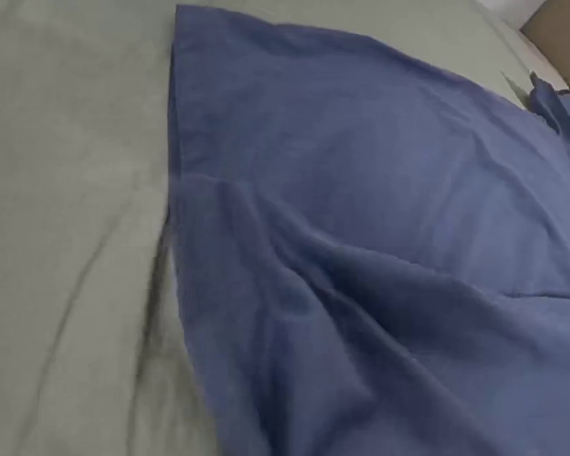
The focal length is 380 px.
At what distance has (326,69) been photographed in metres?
0.28

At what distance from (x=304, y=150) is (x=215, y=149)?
5.2 cm

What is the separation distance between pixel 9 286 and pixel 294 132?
16.8 centimetres

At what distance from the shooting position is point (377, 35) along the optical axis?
0.36 m

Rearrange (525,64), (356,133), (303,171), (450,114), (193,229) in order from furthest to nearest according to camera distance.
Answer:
(525,64), (450,114), (356,133), (303,171), (193,229)

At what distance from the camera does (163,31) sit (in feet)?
0.81

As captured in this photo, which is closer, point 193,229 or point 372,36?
point 193,229

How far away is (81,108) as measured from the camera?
0.18 metres

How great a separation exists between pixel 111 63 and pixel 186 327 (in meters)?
0.17

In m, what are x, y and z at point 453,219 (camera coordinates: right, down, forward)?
(0.108, -0.010, 0.234)

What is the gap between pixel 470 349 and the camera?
0.597 feet

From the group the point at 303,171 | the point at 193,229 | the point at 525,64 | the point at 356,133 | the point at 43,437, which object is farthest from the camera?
the point at 525,64

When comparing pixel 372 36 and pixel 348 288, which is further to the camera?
pixel 372 36

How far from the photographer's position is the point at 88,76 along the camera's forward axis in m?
0.20

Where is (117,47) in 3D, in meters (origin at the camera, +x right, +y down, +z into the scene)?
(-0.105, -0.125, 0.223)

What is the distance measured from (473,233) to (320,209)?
0.11m

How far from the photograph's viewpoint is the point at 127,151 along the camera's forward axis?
17.5 centimetres

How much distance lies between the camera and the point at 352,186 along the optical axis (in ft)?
0.71

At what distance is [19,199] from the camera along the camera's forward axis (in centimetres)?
14.3

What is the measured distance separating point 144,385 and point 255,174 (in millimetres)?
117

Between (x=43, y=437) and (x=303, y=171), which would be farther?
(x=303, y=171)

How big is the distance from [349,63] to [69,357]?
28.2cm

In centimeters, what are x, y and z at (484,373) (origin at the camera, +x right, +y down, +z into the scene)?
(11.1, 7.3, 17.8)
